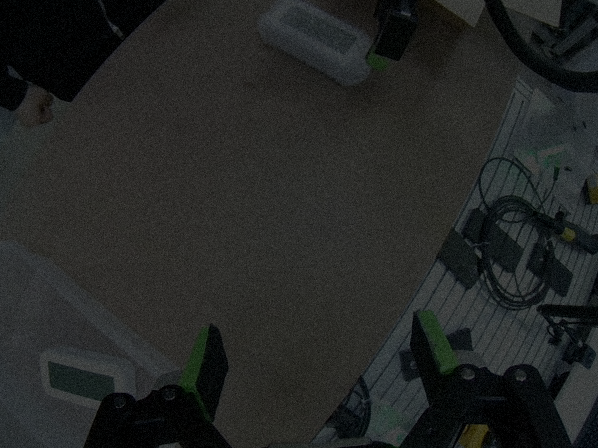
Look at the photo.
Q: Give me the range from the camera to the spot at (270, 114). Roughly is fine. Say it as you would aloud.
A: Forty-seven centimetres
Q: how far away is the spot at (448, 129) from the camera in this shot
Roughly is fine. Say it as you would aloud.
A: Forty-nine centimetres
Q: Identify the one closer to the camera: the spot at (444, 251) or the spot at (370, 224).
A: The spot at (370, 224)
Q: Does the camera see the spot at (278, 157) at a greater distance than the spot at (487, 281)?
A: No
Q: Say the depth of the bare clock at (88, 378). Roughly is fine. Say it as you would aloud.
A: Thirty-six centimetres
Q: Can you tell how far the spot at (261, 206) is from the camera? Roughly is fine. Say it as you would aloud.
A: Forty-five centimetres
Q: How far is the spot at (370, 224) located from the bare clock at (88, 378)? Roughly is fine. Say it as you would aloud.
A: Forty-three centimetres
